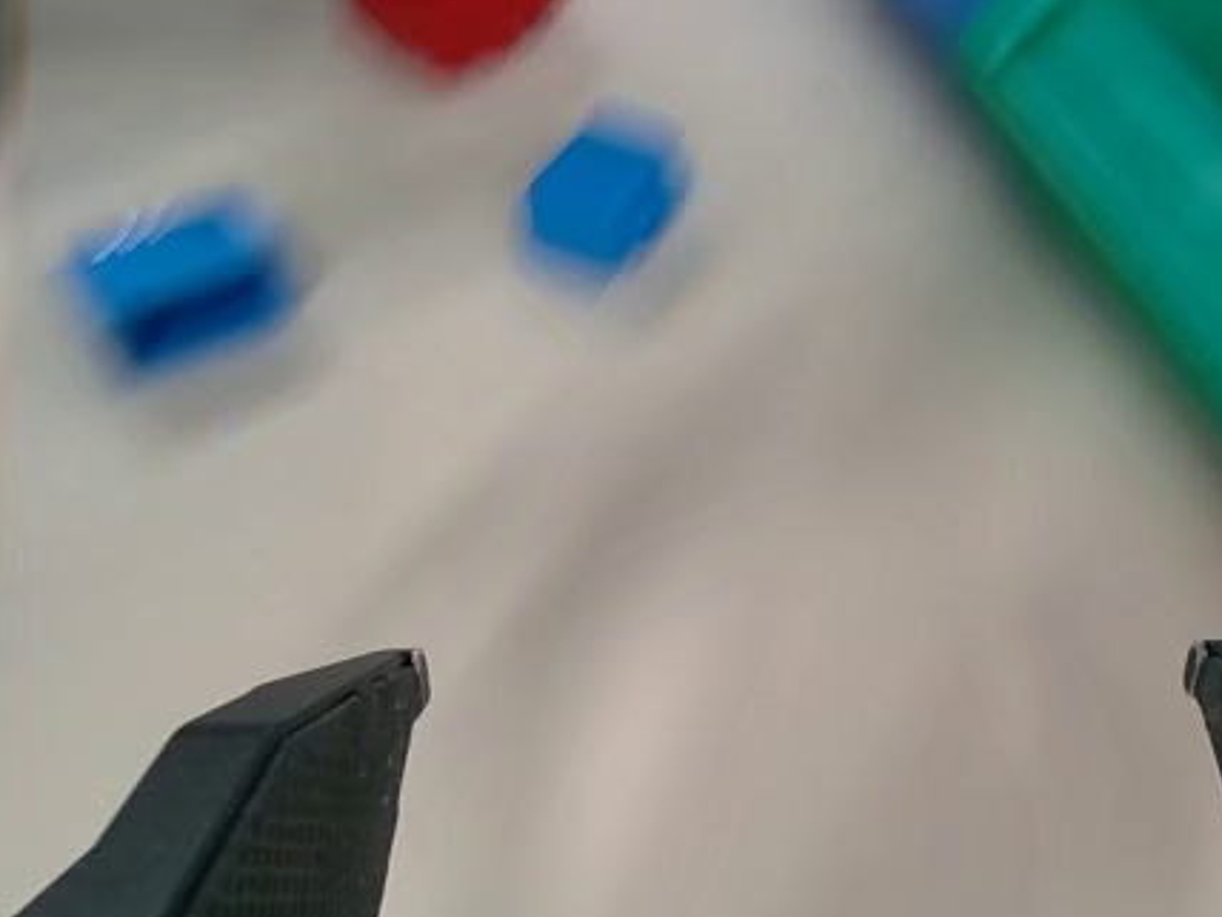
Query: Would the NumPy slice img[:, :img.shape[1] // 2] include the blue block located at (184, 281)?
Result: yes
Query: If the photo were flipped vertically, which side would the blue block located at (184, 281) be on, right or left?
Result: left
